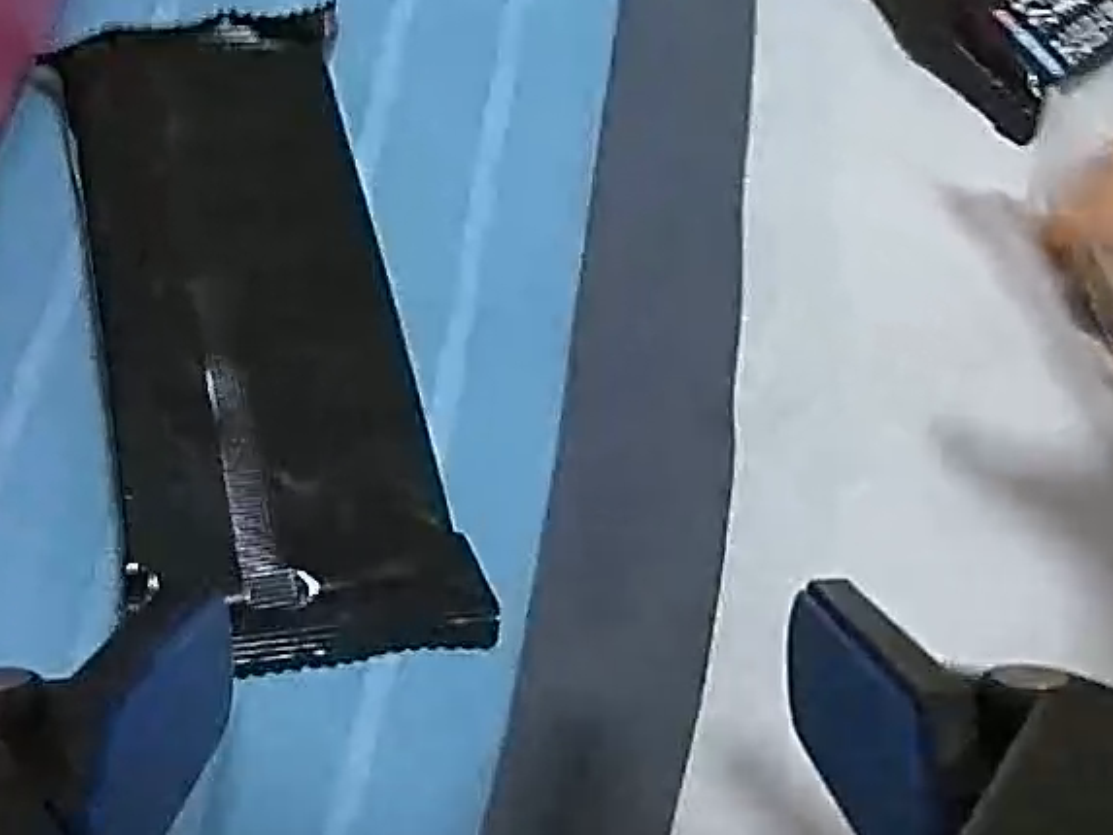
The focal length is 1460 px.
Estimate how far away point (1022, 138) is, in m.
0.332
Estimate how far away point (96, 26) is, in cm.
27.9
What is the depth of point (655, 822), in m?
0.228
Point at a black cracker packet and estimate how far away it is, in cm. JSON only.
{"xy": [278, 478], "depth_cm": 22.9}
